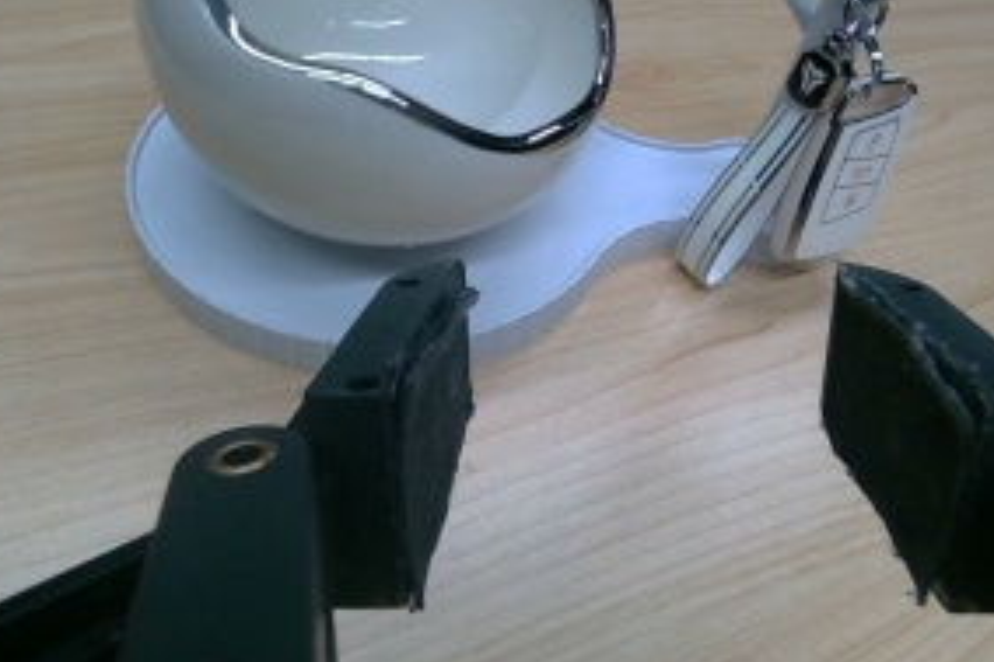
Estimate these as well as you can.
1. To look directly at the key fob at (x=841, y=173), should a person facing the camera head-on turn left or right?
left
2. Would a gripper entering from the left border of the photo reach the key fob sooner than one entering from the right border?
no
